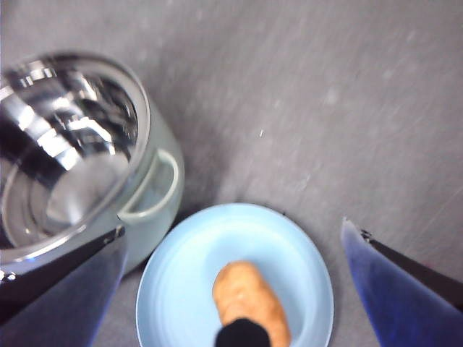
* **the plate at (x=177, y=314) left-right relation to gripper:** left
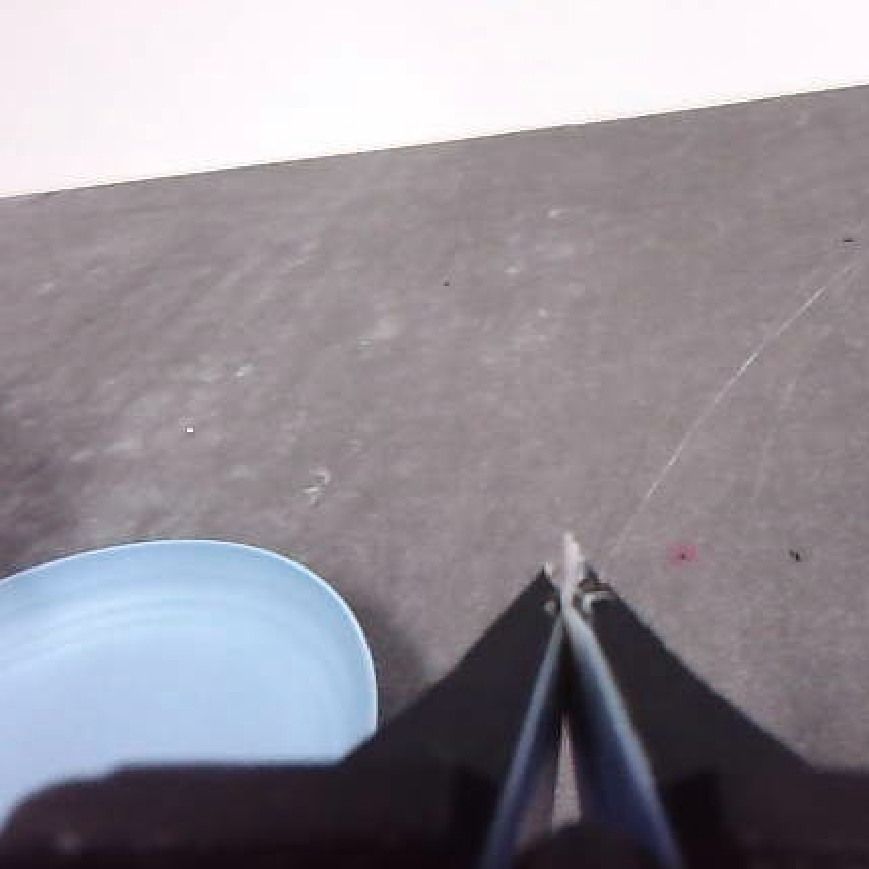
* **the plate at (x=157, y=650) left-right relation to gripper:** left
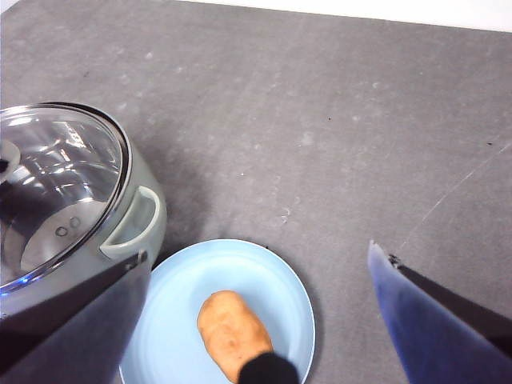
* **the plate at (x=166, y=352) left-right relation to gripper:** left
